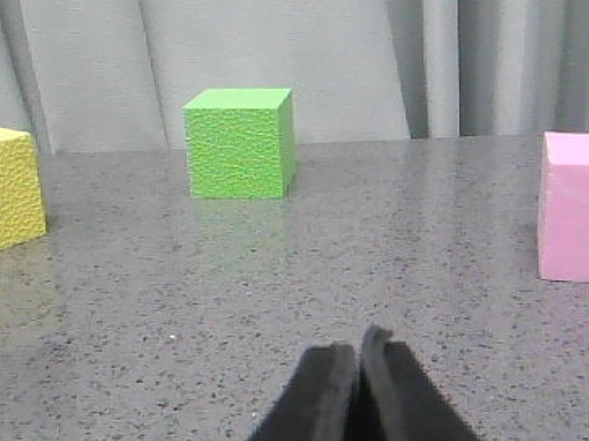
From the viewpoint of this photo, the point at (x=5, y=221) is 44.8 centimetres away.
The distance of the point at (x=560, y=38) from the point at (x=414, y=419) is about 63.4 centimetres.
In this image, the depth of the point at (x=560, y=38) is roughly 66.3 centimetres.
